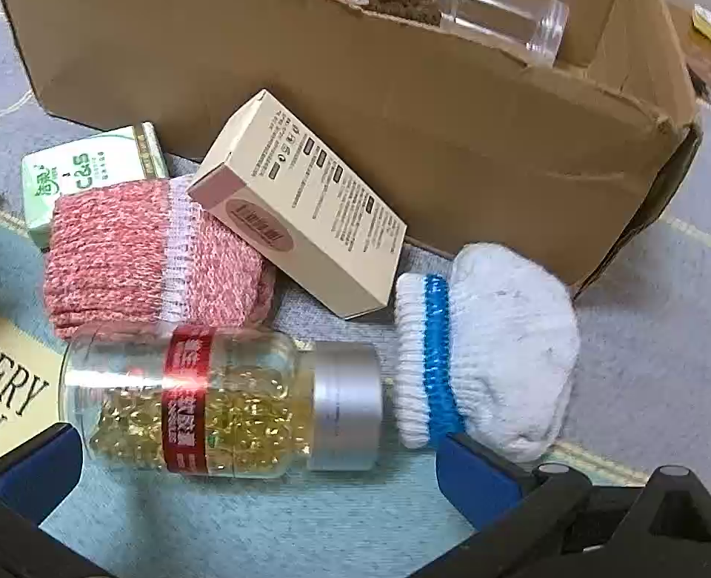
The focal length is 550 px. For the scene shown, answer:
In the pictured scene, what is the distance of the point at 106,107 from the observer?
233 millimetres

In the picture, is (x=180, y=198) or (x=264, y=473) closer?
(x=264, y=473)

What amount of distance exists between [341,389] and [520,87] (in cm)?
10.2

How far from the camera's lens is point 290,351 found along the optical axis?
156mm

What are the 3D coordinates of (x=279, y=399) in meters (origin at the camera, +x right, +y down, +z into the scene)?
(-0.020, 0.030, 0.147)

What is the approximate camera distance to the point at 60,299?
168mm

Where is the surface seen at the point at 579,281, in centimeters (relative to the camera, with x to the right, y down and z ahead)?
(9.1, -0.4, 21.0)

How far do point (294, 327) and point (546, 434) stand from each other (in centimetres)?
9.9

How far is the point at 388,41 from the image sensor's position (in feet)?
0.507

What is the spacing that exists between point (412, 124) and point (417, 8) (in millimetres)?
88

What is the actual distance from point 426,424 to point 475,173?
8.6cm

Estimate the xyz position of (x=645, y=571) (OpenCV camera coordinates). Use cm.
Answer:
(3.9, 3.5, 5.8)

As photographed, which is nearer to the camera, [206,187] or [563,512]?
[563,512]

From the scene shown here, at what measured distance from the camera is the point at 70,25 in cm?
19.4

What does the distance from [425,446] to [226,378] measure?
0.079m

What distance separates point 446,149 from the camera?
18.1 cm

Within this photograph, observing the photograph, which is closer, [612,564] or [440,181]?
[612,564]

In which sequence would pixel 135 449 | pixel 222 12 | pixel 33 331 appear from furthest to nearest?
pixel 33 331 > pixel 222 12 > pixel 135 449

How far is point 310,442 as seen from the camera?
0.149 m

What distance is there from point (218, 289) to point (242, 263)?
1.2 centimetres

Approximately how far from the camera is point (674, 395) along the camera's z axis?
0.211 m

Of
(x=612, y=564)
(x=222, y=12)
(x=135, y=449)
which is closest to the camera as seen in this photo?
(x=612, y=564)

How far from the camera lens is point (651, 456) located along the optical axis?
0.637 feet
